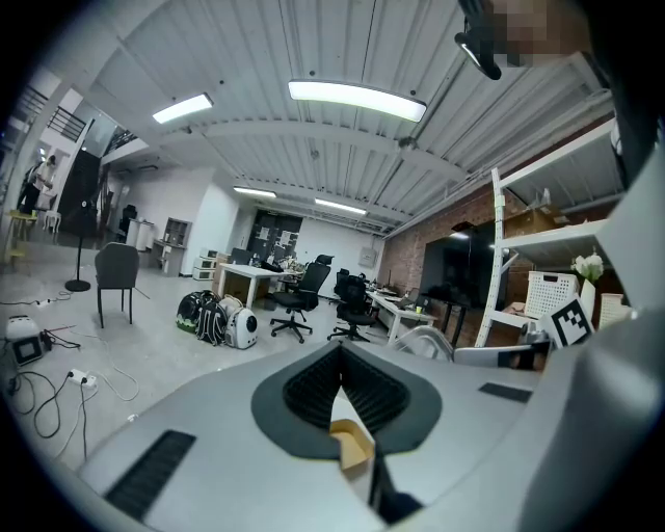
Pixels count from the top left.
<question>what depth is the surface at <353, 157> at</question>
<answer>~7.5 feet</answer>
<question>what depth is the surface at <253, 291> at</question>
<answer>~6.2 feet</answer>
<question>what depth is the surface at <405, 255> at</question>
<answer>~11.3 feet</answer>
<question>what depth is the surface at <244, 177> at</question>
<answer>~11.6 feet</answer>
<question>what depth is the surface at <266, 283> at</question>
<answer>~10.9 feet</answer>
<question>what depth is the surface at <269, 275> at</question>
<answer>~7.6 feet</answer>
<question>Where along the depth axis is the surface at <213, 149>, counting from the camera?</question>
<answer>~7.0 feet</answer>
